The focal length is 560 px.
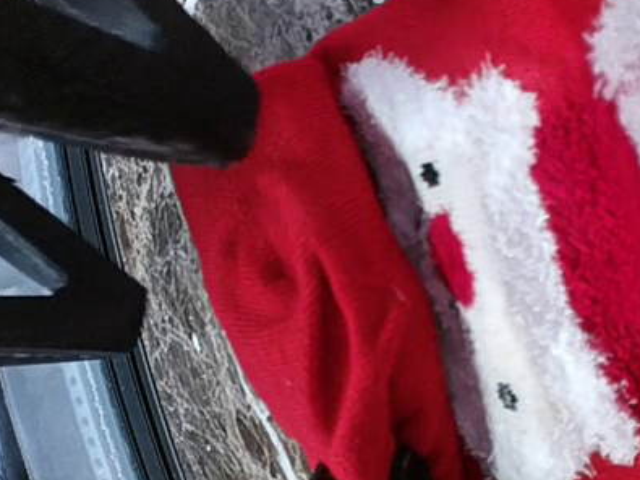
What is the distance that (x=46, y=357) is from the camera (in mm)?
80

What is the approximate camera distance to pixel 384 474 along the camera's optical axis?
68 mm

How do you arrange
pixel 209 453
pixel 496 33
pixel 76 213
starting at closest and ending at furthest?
pixel 496 33
pixel 209 453
pixel 76 213

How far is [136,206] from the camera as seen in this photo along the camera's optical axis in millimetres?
172

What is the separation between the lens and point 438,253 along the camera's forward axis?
0.232ft

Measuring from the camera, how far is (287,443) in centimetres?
12.3

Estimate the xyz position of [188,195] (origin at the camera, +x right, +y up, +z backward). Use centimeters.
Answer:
(-2.0, 0.7, -8.2)

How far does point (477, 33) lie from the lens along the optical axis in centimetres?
6.3

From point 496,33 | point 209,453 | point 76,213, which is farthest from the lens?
point 76,213

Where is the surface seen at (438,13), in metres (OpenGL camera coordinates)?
(0.015, 0.030, -0.068)

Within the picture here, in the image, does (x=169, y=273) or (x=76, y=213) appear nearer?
(x=169, y=273)

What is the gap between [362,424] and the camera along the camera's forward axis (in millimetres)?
67

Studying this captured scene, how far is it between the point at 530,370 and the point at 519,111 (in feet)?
0.102

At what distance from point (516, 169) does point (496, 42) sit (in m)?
0.016

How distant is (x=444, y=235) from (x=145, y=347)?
0.466 ft

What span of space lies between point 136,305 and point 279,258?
34 millimetres

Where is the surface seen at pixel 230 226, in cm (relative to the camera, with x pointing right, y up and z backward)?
(-1.3, 0.2, -7.8)

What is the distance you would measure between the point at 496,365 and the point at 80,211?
0.663 feet

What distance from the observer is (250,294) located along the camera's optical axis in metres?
0.076

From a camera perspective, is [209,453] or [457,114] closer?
[457,114]

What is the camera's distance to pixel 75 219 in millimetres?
230

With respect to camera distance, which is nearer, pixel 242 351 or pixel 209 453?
pixel 242 351
